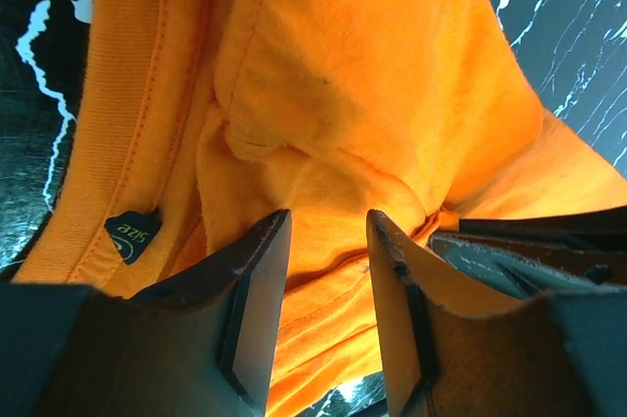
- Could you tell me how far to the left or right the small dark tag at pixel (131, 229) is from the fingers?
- 5.3 cm to the left
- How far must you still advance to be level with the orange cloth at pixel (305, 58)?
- approximately 1.0 cm
